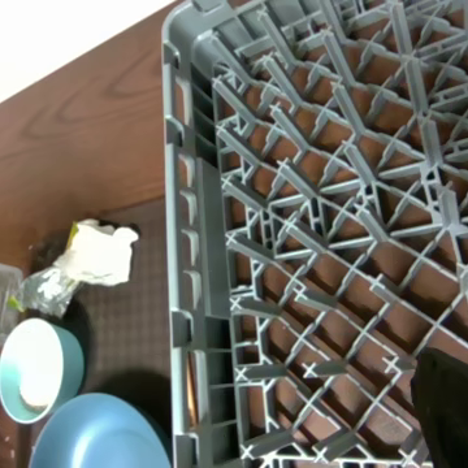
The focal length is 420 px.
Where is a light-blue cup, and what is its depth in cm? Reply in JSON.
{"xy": [42, 346], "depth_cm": 53.9}
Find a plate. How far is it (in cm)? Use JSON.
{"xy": [96, 434], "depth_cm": 47.2}
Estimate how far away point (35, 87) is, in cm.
75.1
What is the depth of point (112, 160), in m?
0.593
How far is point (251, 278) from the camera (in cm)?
42.2
